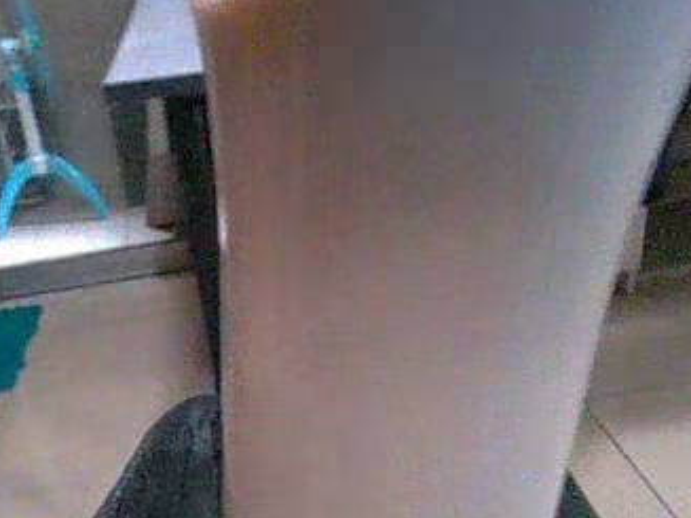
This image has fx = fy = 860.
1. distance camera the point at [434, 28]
0.054 m from the camera.
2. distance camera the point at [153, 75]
0.689 m from the camera.
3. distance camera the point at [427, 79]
0.055 m from the camera.
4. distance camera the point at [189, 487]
0.065 m from the camera.
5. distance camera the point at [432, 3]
0.053 m from the camera.
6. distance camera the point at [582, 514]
0.069 m from the camera.
